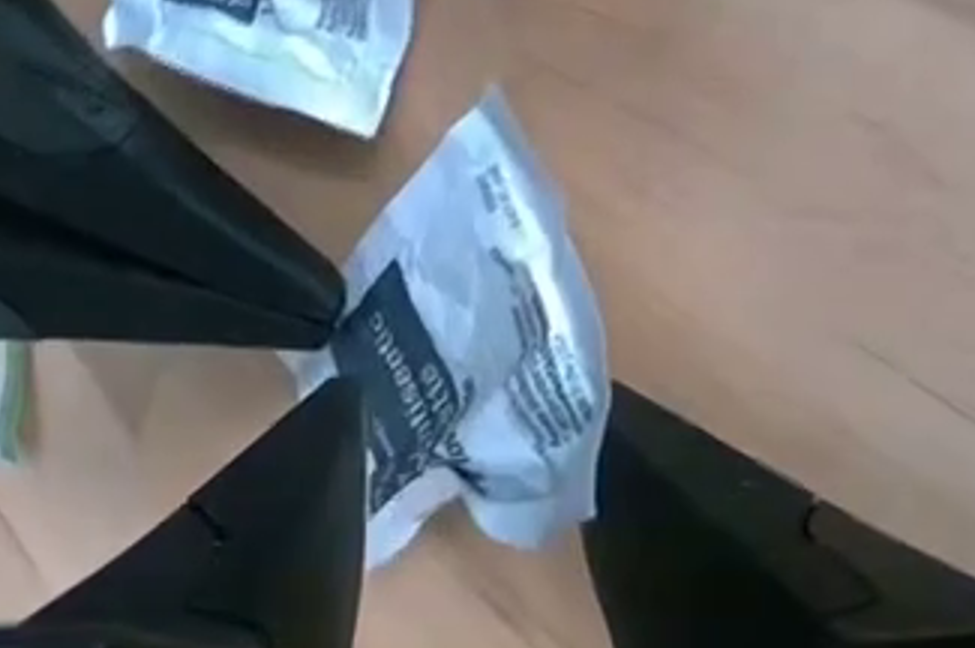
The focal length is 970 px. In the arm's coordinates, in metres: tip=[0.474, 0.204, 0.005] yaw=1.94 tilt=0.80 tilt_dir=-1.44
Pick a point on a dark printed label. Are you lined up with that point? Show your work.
Dark printed label: at (400, 373)
Where the gripper would land if lowered vertically: (494, 405)
Offset right in the image ≈ -0.015 m
Offset up in the image ≈ -0.001 m
Image right, in the arm's axes = (cos(yaw), sin(yaw)) = (cos(1.94), sin(1.94)) = (-0.361, 0.933)
Image up, in the arm's axes = (-sin(yaw), cos(yaw)) = (-0.933, -0.361)
Move = offset right × image right + offset up × image up = -0.015 × (-0.361, 0.933) + (-0.001) × (-0.933, -0.361) = (0.006, -0.014) m
Goal = tip + move = (0.474, 0.204) + (0.006, -0.014) = (0.480, 0.190) m
Length of the move = √(0.006² + (-0.014)²) = 0.015 m
Lined up (within 0.02 m)? 0.015 < 0.02, so yes
